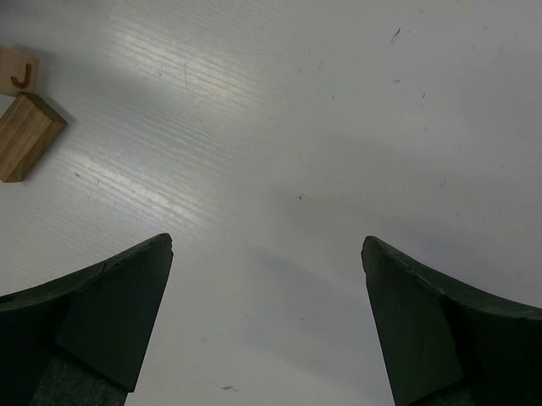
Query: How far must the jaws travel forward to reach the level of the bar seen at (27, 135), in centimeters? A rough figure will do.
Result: 10 centimeters.
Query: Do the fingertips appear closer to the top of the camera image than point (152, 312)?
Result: Yes.
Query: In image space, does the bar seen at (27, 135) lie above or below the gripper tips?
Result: Above.
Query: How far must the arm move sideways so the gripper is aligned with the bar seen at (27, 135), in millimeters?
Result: 168 millimeters left.
